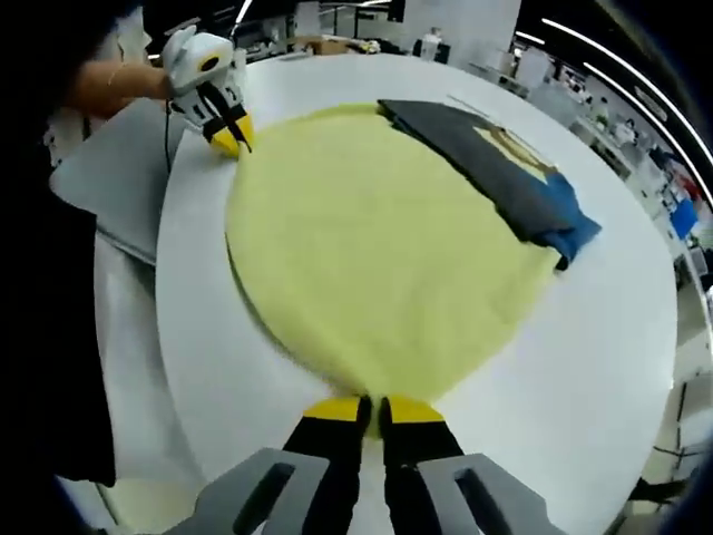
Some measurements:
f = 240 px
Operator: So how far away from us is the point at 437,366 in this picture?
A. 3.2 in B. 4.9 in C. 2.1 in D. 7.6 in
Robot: B.
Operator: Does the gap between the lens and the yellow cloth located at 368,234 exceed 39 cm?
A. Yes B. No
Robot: B.
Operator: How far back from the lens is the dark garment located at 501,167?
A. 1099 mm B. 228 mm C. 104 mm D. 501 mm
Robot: B.
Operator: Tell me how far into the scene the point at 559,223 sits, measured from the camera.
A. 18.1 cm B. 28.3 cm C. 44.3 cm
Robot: A.
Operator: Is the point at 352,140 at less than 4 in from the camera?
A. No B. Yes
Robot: A.
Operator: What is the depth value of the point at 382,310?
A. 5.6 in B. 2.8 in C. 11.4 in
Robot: A.
